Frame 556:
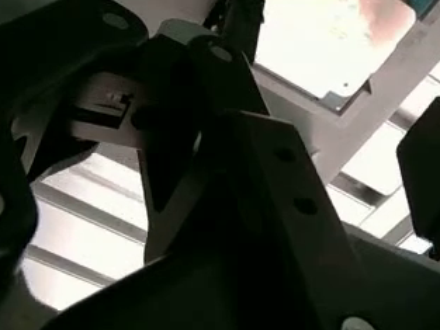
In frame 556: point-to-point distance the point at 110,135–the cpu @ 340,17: 3.4 inches
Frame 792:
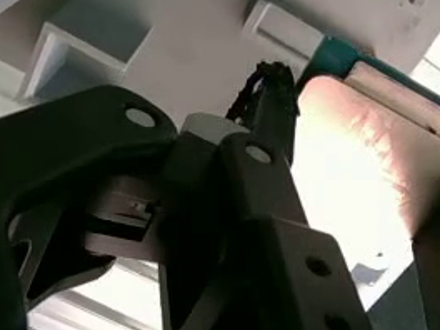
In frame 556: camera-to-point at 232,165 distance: 3.6 inches
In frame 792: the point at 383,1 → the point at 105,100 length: 7.5 inches
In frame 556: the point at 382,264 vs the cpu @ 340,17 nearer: the point at 382,264
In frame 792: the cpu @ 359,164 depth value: 6.0 inches
